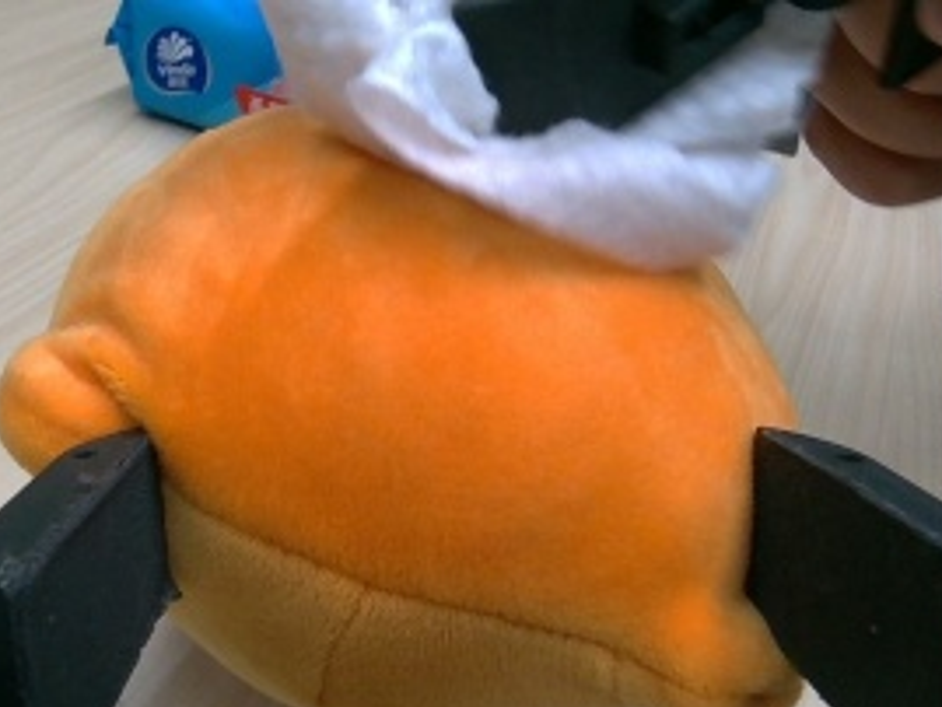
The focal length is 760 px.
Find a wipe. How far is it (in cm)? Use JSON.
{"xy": [555, 159], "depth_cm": 8.9}
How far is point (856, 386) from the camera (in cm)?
26.1
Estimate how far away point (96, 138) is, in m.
0.339
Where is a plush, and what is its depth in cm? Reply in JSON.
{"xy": [414, 383], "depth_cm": 8.1}
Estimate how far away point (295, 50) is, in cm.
8.7
